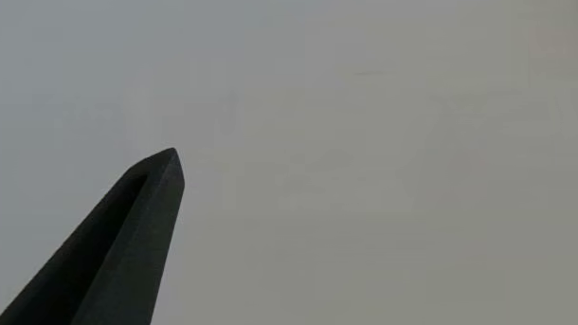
Prompt: depth of the spot at pixel (67, 102)
No need to be exact.
Response: 13 inches

Prompt: How far does the spot at pixel (156, 173) lie from the point of view of this shot? No need to be exact.
Response: 4 inches

Prompt: How far back from the lens is the spot at pixel (358, 249)? No need to be exact.
Response: 9 inches

Prompt: Compared with the spot at pixel (281, 248), is the spot at pixel (460, 124) farther from the camera?
Response: yep

Prompt: Report the depth value at the spot at pixel (370, 310). No need to be exact.
Response: 8 inches

